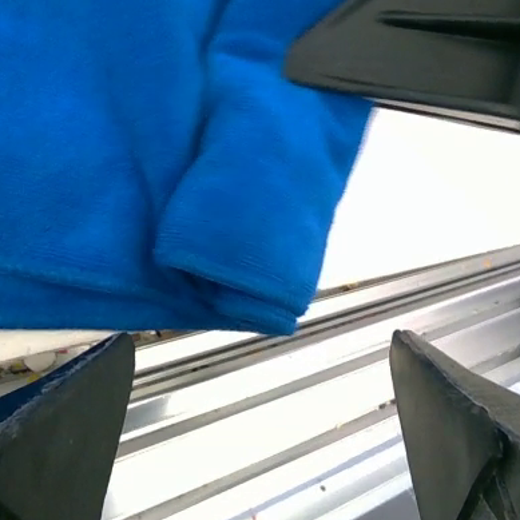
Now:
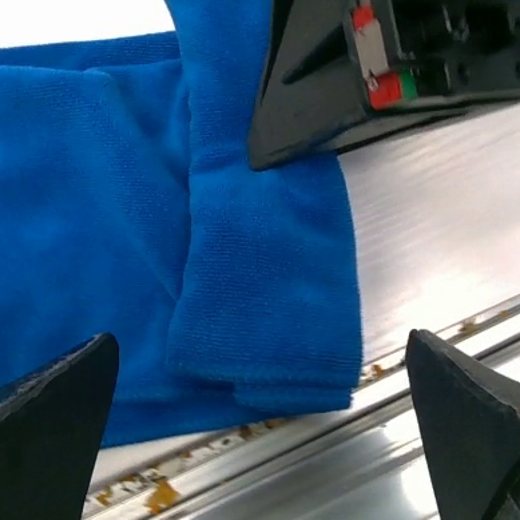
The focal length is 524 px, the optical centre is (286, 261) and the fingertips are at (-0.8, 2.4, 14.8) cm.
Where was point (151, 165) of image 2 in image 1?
[177, 14]
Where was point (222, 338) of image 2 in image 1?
[242, 243]
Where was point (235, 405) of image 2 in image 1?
[186, 311]
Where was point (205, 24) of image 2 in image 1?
out of view
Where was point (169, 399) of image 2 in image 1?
[111, 290]
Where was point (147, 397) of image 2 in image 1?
[86, 283]
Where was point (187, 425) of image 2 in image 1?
[98, 320]
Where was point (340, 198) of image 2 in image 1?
[356, 143]
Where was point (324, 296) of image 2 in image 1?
[319, 228]
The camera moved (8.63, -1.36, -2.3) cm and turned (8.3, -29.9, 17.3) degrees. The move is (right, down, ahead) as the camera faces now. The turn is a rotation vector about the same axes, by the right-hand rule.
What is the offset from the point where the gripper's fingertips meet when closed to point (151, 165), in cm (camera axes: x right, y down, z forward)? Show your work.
Match in image 1: (177, 14)
Lens distortion: small
Corrected for the turn = (177, 14) rotated by (-8.3, 29.9, -17.3) degrees = (397, 102)
Shift in x = 397 - 151 = 246 px
Pixels from centre = 397 - 286 = 111 px
Depth = (focal length · move right - pixels from centre · move ahead) / shift = (524 · 8.63 - 111 · (-2.3)) / 246 = (4522.12 - (-255.3)) / 246 = 4777.42 / 246 = 19.4 cm
Right of the camera = (x - centre x) · depth / focal length = (151 - 286) · 19.4 / 524 = -5.0 cm
Down from the camera = (y - centre y) · depth / focal length = (165 - 261) · 19.4 / 524 = -3.6 cm
From the fingertips = (right, down, depth) - fingertips = (-5.0, -3.6, 19.4) - (-0.8, 2.4, 14.8) = (-4.2, -6.0, 4.6) cm
Would closing now pinch that exact spot? no
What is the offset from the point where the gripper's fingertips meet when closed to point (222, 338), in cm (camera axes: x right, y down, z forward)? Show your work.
Match in image 1: (242, 243)
Lens distortion: small
Corrected for the turn = (242, 243) rotated by (-8.3, 29.9, -17.3) degrees = (537, 292)
Shift in x = 537 - 222 = 315 px
Pixels from centre = 537 - 286 = 251 px
Depth = (focal length · move right - pixels from centre · move ahead) / shift = (524 · 8.63 - 251 · (-2.3)) / 315 = (4522.12 - (-577.3)) / 315 = 5099.42 / 315 = 16.2 cm
Right of the camera = (x - centre x) · depth / focal length = (222 - 286) · 16.2 / 524 = -2.0 cm
Down from the camera = (y - centre y) · depth / focal length = (338 - 261) · 16.2 / 524 = 2.4 cm
From the fingertips = (right, down, depth) - fingertips = (-2.0, 2.4, 16.2) - (-0.8, 2.4, 14.8) = (-1.2, 0.0, 1.4) cm
Would closing now pinch that exact spot? maybe
